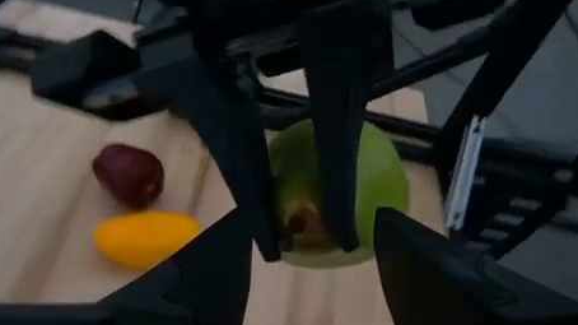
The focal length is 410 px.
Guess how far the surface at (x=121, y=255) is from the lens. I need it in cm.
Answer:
42.0 centimeters.
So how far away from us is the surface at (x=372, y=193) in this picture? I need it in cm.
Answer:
16.0 centimeters.
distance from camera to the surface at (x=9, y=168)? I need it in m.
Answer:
0.492 meters.
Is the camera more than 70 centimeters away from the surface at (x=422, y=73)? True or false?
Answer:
False.
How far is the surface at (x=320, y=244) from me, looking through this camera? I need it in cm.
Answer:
14.5 centimeters.
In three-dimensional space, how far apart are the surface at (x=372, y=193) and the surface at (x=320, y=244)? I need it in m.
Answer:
0.031 meters.
